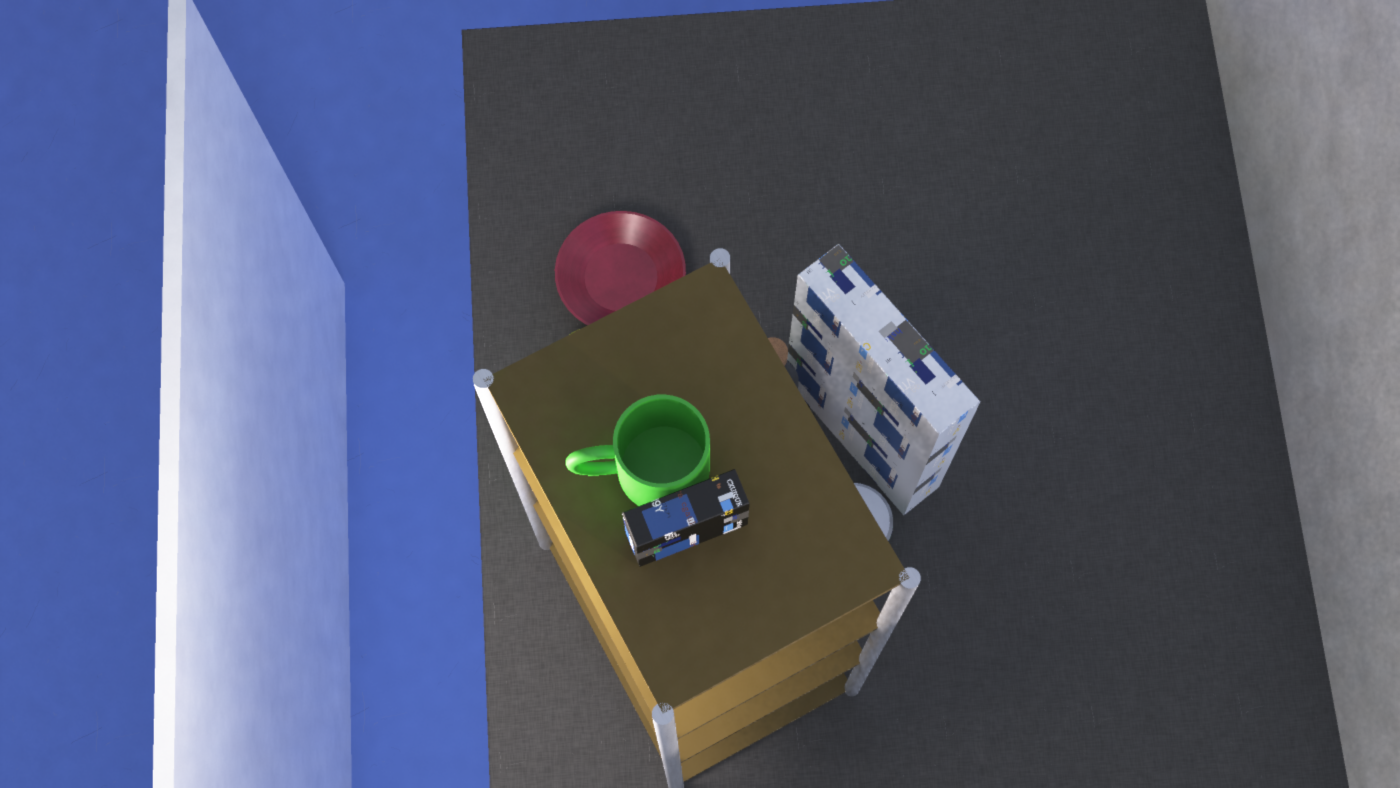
[INFO] the mug @ 652,449 range from camera: 4.4 ft
[INFO] distance camera to point 429,649: 8.8 ft
[INFO] point 798,661 distance from viewpoint: 4.9 ft
